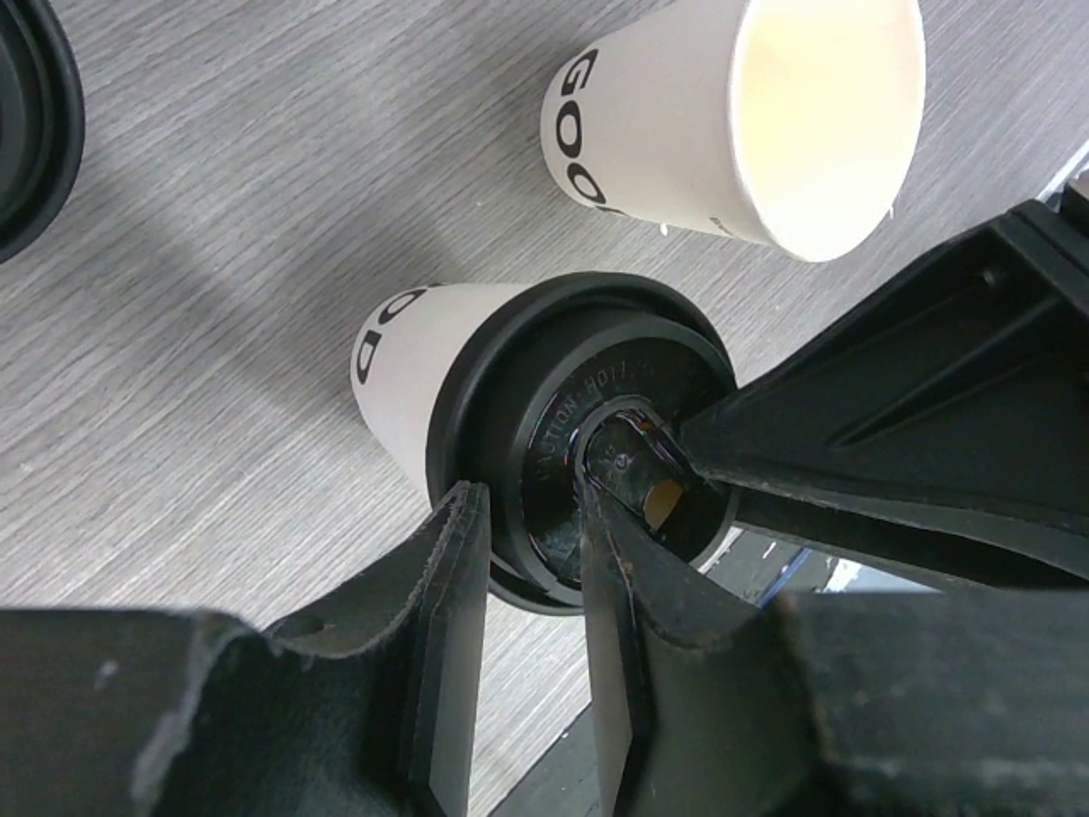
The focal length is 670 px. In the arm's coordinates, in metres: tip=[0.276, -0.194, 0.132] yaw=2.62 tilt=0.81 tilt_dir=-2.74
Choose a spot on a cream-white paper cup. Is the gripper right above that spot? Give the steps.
Cream-white paper cup: at (395, 359)
Spot straight below the gripper: (527, 491)
Offset right in the image ≈ -0.007 m
Offset up in the image ≈ 0.021 m
Image right, in the arm's axes = (cos(yaw), sin(yaw)) = (cos(2.62), sin(2.62)) = (-0.867, 0.498)
Image up, in the arm's axes = (-sin(yaw), cos(yaw)) = (-0.498, -0.867)
Move = offset right * image right + offset up * image up = -0.007 * (-0.867, 0.498) + 0.021 * (-0.498, -0.867) = (-0.004, -0.022) m
New position = tip + move = (0.276, -0.194) + (-0.004, -0.022) = (0.272, -0.216) m
Distance to move = sqrt((-0.004)^2 + (-0.022)^2) = 0.022 m
Lined up (within 0.02 m)? 0.022 >= 0.02, so no
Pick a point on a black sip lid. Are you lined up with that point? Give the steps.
Black sip lid: at (579, 428)
Spot straight below the gripper: (527, 491)
Offset right in the image ≈ 0.014 m
Offset up in the image ≈ 0.012 m
Image right, in the arm's axes = (cos(yaw), sin(yaw)) = (cos(2.62), sin(2.62)) = (-0.867, 0.498)
Image up, in the arm's axes = (-sin(yaw), cos(yaw)) = (-0.498, -0.867)
Move = offset right * image right + offset up * image up = 0.014 * (-0.867, 0.498) + 0.012 * (-0.498, -0.867) = (-0.018, -0.003) m
New position = tip + move = (0.276, -0.194) + (-0.018, -0.003) = (0.258, -0.197) m
Distance to move = sqrt((-0.018)^2 + (-0.003)^2) = 0.018 m
Lined up (within 0.02 m)? 0.018 < 0.02, so yes
